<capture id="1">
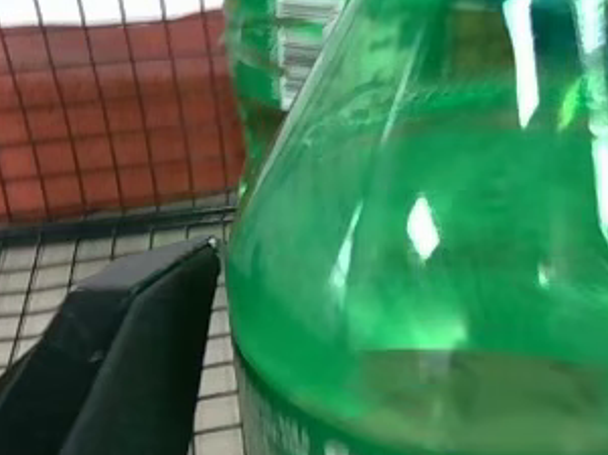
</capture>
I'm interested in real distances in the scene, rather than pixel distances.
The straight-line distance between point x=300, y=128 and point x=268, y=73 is 12.3 cm.
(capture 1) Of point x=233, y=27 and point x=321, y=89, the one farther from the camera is point x=233, y=27.
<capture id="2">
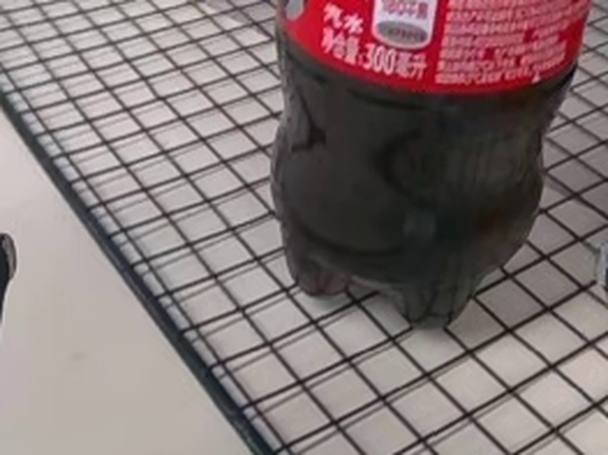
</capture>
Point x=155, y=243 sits 23.6 cm from the camera.
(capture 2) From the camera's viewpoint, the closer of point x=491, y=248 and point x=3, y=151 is point x=491, y=248.
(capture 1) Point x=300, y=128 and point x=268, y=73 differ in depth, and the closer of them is point x=300, y=128.
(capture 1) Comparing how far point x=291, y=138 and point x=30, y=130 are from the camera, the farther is point x=30, y=130.
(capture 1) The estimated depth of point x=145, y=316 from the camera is 8.1 cm.
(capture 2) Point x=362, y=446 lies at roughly 19.5 cm from the camera.
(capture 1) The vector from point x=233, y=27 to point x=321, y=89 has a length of 13.0 cm.
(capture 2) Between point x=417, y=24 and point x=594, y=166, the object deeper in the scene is point x=594, y=166.
